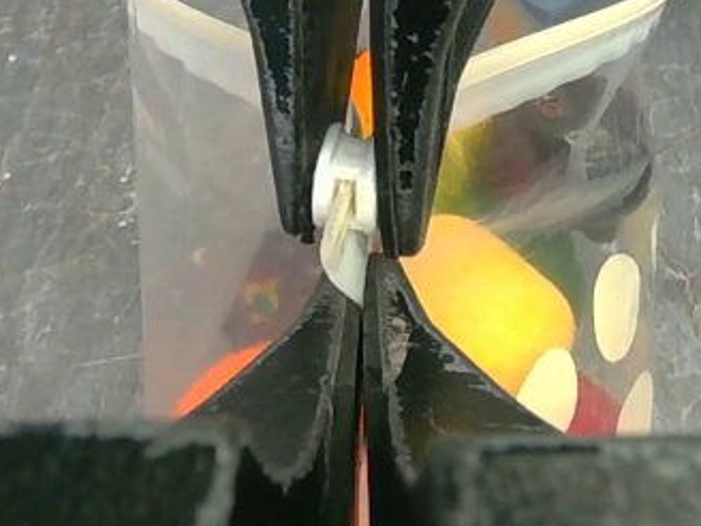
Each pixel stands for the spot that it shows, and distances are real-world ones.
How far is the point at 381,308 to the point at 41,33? 51 cm
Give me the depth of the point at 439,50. 10 cm
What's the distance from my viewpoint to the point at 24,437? 4 cm
